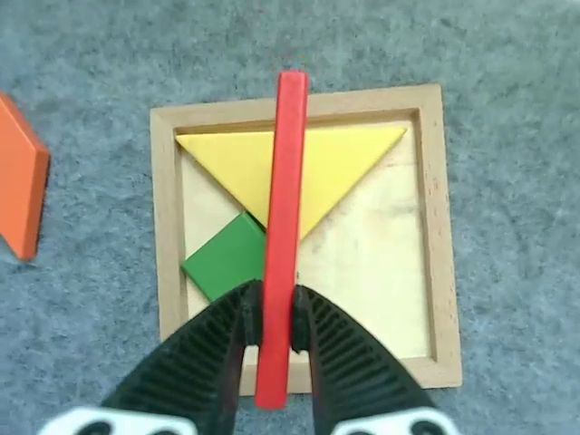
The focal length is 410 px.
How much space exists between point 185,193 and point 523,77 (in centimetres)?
15.1

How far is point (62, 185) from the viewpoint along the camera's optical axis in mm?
185

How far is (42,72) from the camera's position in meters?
0.187

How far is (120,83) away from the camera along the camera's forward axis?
184 mm

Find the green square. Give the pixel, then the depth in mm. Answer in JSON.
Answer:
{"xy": [222, 264], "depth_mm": 166}

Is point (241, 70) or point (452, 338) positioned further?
point (241, 70)

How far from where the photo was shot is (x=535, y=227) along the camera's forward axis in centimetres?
16.8

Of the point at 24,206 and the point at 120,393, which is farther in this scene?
the point at 24,206

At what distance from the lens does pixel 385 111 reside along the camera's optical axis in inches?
6.49

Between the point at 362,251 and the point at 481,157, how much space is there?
0.063m

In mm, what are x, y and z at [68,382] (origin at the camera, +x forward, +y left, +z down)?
(181, 102, 73)

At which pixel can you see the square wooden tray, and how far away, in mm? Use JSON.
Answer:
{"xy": [437, 227], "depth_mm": 162}

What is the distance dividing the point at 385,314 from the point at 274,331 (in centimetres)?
6.4

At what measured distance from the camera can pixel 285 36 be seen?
0.591ft

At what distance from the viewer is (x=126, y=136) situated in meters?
0.183

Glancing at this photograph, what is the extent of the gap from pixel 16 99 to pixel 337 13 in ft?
0.495

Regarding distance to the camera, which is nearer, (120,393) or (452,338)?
(120,393)

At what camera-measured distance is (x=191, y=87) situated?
0.182 meters

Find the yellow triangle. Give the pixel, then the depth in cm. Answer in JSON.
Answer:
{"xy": [236, 163], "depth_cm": 16.8}

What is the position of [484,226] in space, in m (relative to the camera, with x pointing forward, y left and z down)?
(0.169, -0.076, 0.003)
